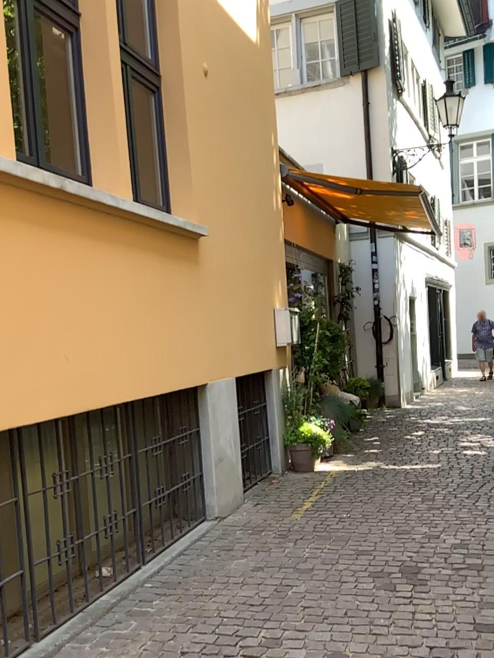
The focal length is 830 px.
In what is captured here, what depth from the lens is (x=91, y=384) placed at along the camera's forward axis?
4121mm

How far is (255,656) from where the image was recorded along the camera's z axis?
335cm

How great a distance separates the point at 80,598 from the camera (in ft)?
13.5

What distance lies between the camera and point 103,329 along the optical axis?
4308 mm

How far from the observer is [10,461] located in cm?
351

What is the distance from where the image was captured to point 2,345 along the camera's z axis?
3369mm

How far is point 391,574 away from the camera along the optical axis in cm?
431

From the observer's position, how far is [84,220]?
419 cm

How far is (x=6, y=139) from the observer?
3579mm

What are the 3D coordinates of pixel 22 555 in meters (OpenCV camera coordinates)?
(-0.98, 0.98, 3.61)
